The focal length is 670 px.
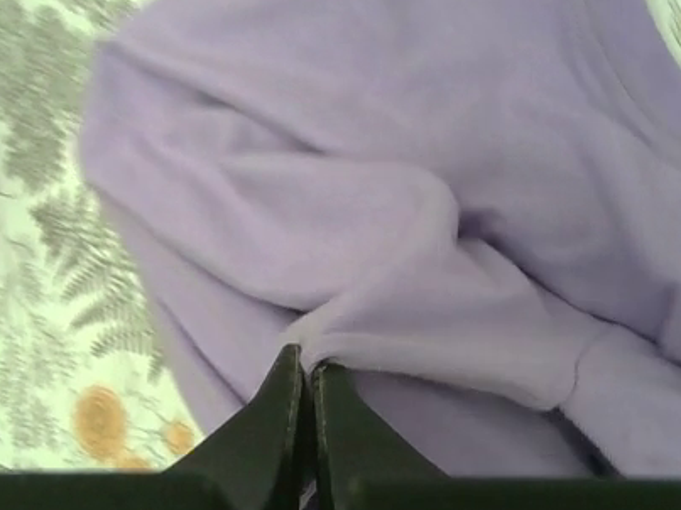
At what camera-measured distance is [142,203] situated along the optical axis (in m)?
0.303

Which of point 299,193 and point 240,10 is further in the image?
point 240,10

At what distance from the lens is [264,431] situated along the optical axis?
93 millimetres

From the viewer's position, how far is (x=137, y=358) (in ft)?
1.146

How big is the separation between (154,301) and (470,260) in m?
0.161

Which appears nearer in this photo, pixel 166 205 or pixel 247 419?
pixel 247 419

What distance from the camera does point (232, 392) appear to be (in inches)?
11.69

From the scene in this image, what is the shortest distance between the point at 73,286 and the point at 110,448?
3.72 inches

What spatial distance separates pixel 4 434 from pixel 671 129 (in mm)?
391

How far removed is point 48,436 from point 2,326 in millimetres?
77

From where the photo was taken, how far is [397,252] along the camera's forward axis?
0.235 m

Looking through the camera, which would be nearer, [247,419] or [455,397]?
[247,419]

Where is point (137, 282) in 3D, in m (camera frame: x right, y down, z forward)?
(-0.109, 0.015, 0.353)

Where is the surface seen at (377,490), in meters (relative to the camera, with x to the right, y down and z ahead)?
(0.002, 0.012, 0.034)

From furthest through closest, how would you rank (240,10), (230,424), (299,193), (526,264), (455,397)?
(240,10) → (299,193) → (526,264) → (455,397) → (230,424)

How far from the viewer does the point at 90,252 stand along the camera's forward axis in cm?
37.1

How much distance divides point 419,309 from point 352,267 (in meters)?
0.042

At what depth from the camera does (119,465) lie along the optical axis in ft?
1.151

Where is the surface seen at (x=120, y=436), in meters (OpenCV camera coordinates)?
(-0.119, 0.098, 0.351)

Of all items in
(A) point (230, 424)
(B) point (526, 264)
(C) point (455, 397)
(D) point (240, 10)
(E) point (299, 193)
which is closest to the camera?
(A) point (230, 424)

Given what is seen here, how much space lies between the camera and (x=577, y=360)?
224 millimetres

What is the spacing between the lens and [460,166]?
257mm

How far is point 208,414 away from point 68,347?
0.385 feet
